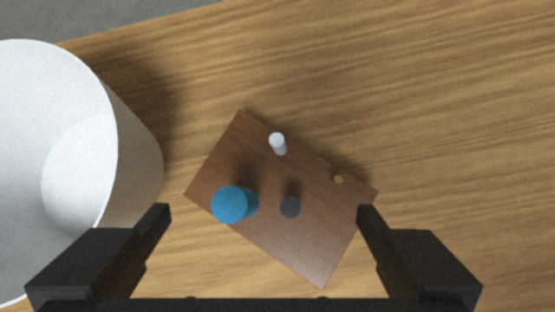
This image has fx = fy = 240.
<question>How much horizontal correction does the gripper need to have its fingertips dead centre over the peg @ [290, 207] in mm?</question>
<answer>11 mm.</answer>
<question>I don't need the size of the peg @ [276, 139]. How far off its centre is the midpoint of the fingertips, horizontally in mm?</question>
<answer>45 mm.</answer>
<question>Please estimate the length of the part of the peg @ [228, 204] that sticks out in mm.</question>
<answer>43 mm.</answer>
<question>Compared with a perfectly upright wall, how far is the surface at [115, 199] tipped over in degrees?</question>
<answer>12°.</answer>
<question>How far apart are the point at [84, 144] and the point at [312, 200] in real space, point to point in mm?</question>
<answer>224 mm.</answer>
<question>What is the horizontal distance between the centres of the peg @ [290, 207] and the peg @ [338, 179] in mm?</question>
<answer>38 mm.</answer>
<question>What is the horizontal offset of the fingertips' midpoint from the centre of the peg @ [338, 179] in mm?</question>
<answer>49 mm.</answer>
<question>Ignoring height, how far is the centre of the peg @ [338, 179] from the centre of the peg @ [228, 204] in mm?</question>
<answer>72 mm.</answer>
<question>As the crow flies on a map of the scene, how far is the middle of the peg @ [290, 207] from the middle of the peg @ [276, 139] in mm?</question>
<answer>45 mm.</answer>
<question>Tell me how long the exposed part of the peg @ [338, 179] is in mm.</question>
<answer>17 mm.</answer>
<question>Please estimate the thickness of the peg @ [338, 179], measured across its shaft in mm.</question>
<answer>6 mm.</answer>
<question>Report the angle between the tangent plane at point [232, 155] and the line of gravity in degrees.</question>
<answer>90°.</answer>
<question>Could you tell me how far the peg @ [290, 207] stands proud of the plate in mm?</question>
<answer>22 mm.</answer>
